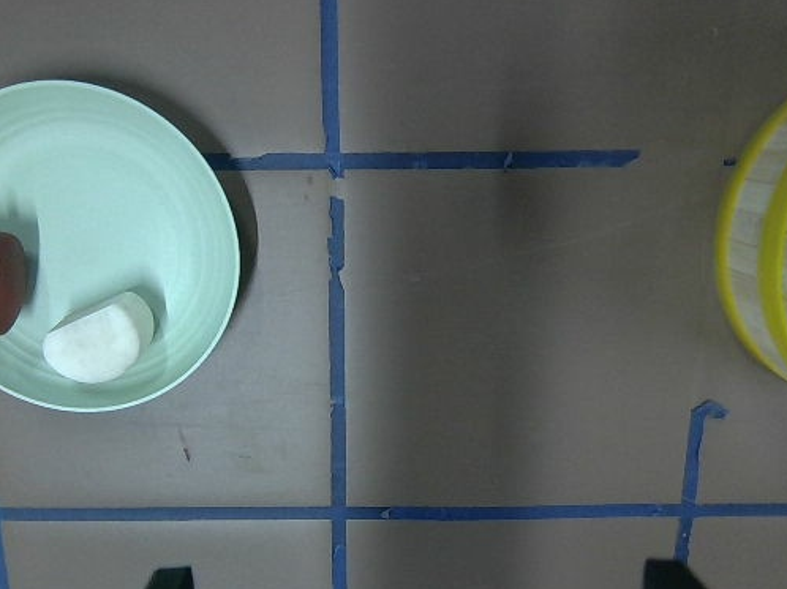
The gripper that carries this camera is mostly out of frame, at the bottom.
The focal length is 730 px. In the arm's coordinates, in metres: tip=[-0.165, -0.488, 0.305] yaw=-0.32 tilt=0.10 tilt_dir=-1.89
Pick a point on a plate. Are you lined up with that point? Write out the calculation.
Plate: at (73, 168)
Where the gripper would land: (378, 305)
Gap right in the image: about -0.184 m
Gap up in the image: about 0.090 m
Image right, in the arm's axes = (cos(yaw), sin(yaw)) = (cos(-0.32), sin(-0.32)) = (0.949, -0.315)
Image up, in the arm's axes = (-sin(yaw), cos(yaw)) = (0.315, 0.949)
Move = gap right * image right + gap up * image up = -0.184 * (0.949, -0.315) + 0.090 * (0.315, 0.949) = (-0.146, 0.143) m
Goal = tip + move = (-0.165, -0.488) + (-0.146, 0.143) = (-0.311, -0.345) m
Length of the move = sqrt((-0.146)^2 + 0.143^2) = 0.204 m
Lined up (within 0.02 m)? 0.204 >= 0.02, so no
